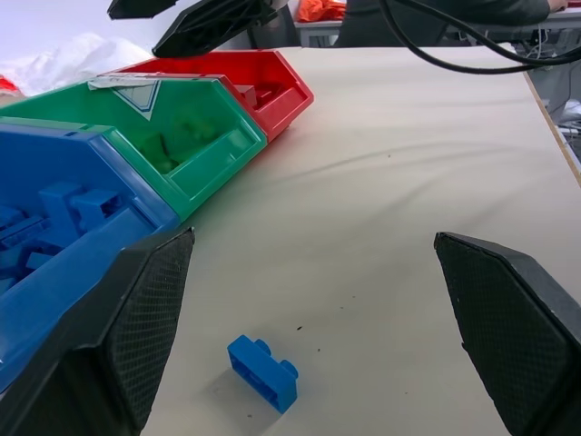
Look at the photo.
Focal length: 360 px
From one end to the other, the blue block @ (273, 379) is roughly 3.4 cm.
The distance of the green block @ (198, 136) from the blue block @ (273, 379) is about 21.8 cm.
